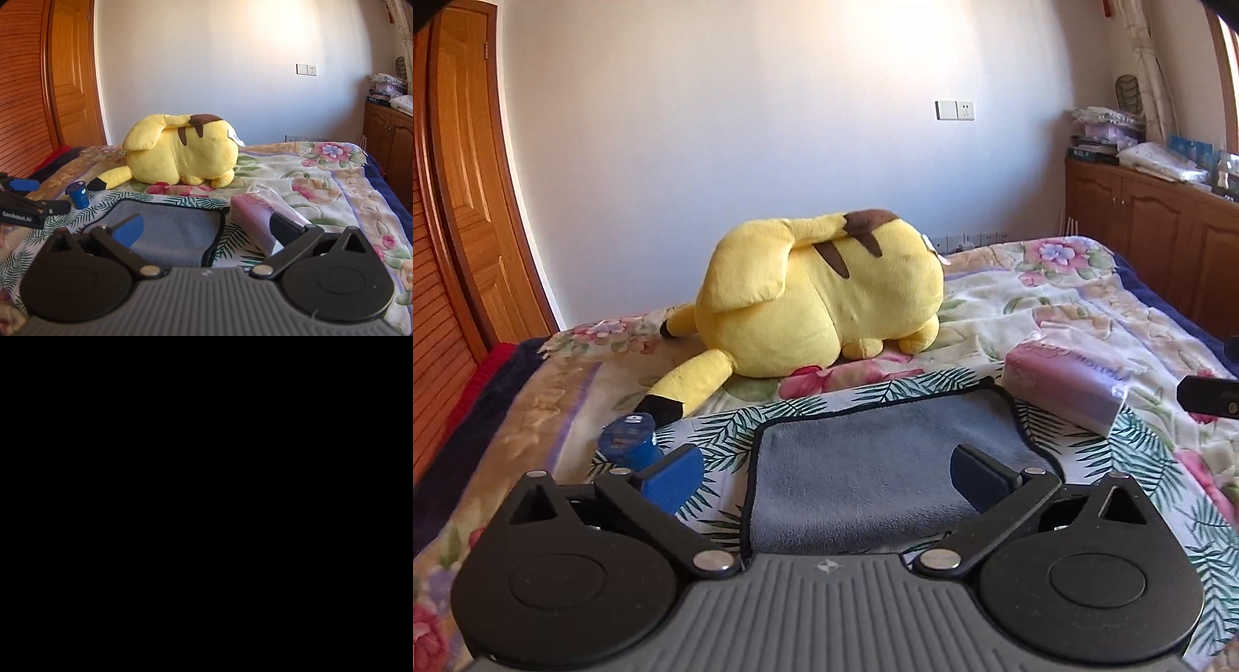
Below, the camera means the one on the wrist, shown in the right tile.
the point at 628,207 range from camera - 135.6 cm.
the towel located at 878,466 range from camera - 37.3 cm.
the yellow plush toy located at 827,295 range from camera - 55.4 cm.
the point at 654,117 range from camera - 118.5 cm.
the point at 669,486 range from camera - 11.0 cm.
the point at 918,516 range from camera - 29.9 cm.
